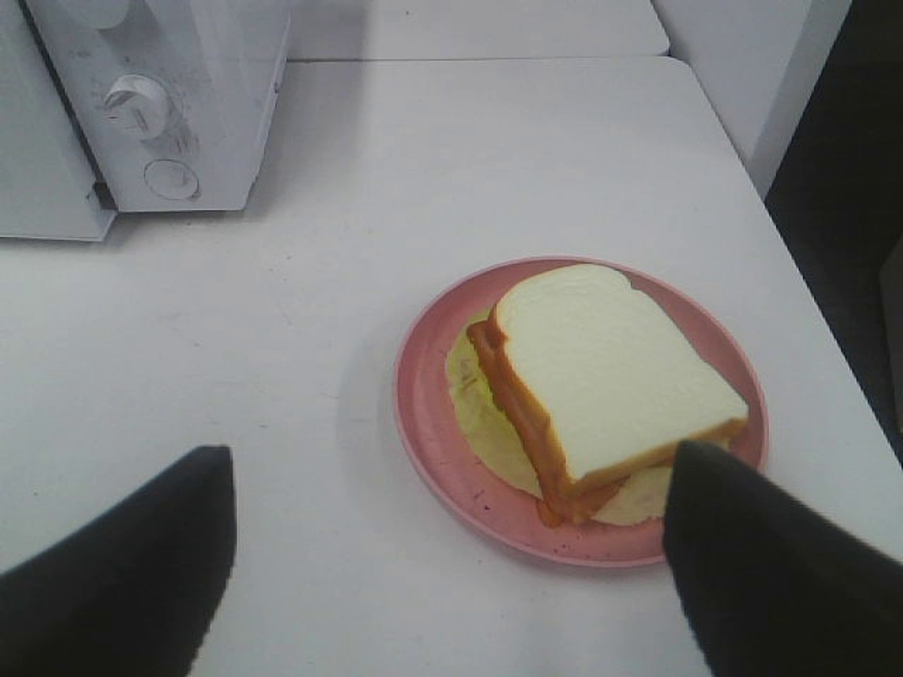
1. Forward distance along the approach axis, fingertips to the sandwich near <607, 382> in centimeters? Format: JSON
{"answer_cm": 23.4}
2. Is the sandwich near <607, 382> located on the left relative to the gripper in this image? Format: JSON
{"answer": false}
3. What is the forward (approach-axis) distance from the jaw tips to the plate near <425, 409> in centimeters? Format: JSON
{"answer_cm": 26.5}
4. How far apart sideways are the gripper tips and the plate near <425, 409>, and in what direction in centimeters? Format: JSON Positive means right.
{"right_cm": -1.0}
